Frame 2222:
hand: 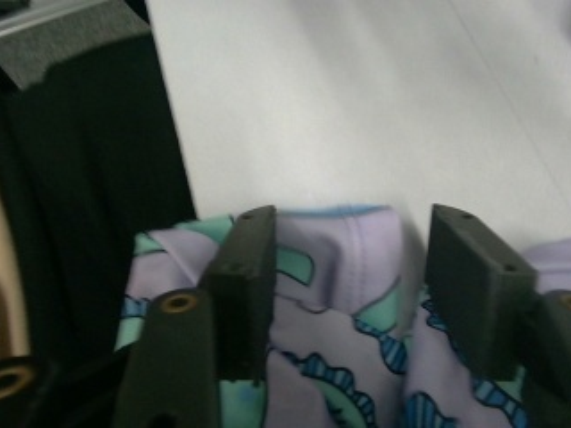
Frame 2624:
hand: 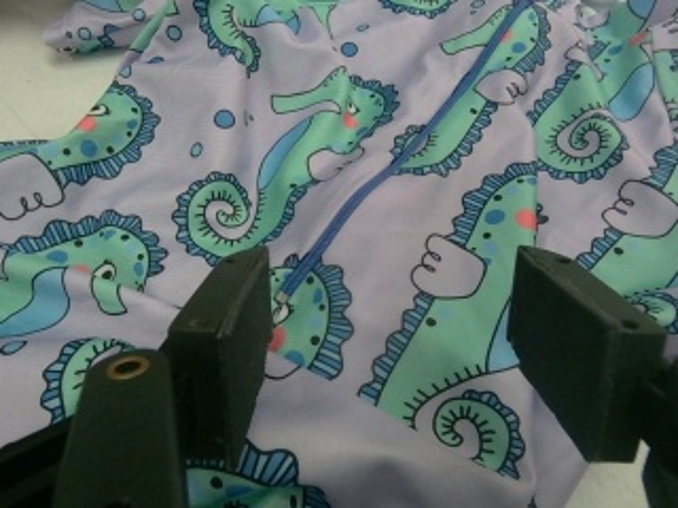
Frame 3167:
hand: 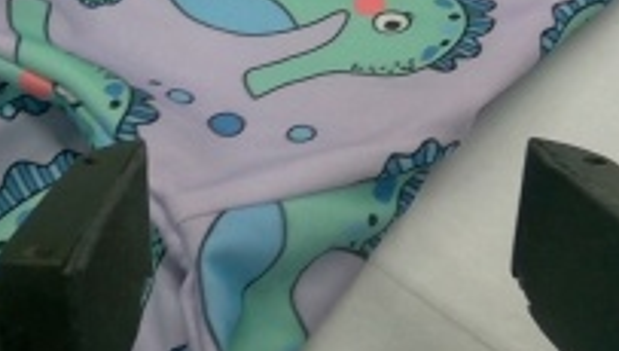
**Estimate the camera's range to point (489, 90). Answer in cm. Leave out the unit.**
15.5

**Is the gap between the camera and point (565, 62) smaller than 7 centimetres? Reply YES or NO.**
NO

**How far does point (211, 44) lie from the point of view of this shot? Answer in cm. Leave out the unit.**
16.4

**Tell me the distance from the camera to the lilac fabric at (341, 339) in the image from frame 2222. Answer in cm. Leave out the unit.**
8.8

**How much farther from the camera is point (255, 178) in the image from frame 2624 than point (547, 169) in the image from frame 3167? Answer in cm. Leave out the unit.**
9.6

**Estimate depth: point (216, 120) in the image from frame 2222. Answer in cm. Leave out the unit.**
13.8

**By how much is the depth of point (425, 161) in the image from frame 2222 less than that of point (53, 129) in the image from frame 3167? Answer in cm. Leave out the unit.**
2.9

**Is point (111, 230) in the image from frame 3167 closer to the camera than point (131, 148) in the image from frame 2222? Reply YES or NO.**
YES

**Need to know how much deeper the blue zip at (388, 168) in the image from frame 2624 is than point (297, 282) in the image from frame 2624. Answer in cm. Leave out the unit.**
2.4

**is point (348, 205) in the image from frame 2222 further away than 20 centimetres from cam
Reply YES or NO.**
NO

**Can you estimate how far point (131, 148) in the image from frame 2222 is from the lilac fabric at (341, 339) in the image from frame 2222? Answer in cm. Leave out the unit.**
18.3

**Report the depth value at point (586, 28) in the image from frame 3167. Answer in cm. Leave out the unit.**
17.6

